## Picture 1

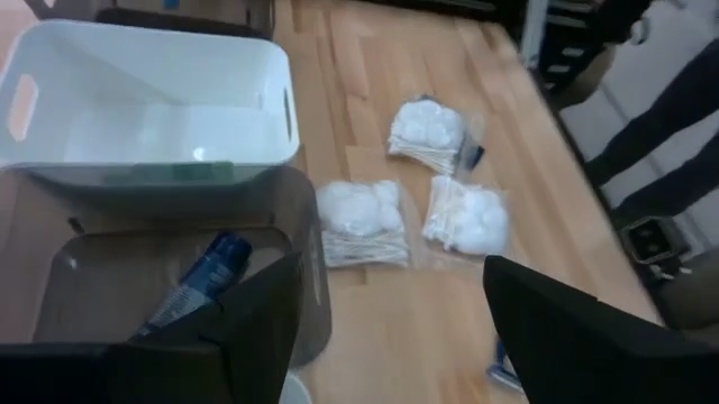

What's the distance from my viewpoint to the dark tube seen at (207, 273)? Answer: around 10.4 inches
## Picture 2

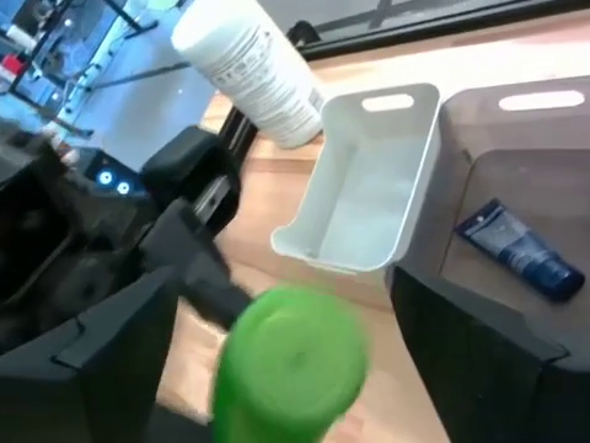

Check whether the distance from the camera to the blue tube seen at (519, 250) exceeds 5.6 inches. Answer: yes
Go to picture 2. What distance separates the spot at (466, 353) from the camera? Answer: around 3.4 inches
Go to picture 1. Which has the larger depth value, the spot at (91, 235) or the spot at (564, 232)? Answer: the spot at (564, 232)
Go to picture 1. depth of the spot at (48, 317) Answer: around 9.8 inches
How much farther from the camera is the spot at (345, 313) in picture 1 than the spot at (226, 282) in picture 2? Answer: 5.9 inches
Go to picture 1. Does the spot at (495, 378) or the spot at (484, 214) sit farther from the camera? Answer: the spot at (484, 214)
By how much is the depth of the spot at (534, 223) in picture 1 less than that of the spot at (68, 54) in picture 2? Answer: 132.1 inches
